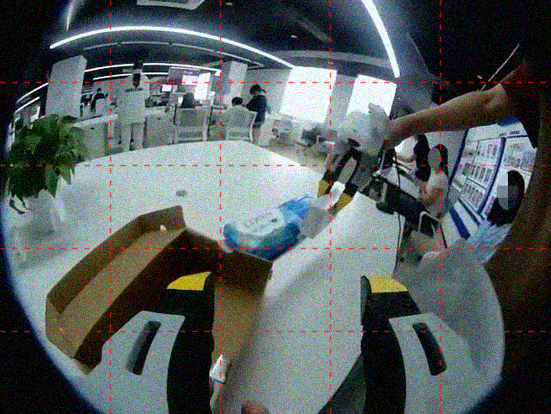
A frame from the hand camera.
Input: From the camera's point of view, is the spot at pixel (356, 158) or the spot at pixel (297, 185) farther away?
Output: the spot at pixel (297, 185)
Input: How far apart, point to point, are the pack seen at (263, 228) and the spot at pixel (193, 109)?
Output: approx. 282.8 cm
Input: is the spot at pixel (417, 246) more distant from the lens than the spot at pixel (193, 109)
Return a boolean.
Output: false
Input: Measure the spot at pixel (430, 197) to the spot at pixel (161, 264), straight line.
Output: approx. 209.2 cm
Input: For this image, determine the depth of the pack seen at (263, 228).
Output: approx. 35.0 cm
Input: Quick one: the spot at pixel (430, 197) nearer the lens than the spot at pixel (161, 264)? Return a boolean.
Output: false
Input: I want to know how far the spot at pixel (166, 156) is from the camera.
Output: approx. 73.0 cm
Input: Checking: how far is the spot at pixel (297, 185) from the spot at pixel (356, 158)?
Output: approx. 44.7 cm
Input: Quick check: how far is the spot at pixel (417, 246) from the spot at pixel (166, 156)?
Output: approx. 258.9 cm
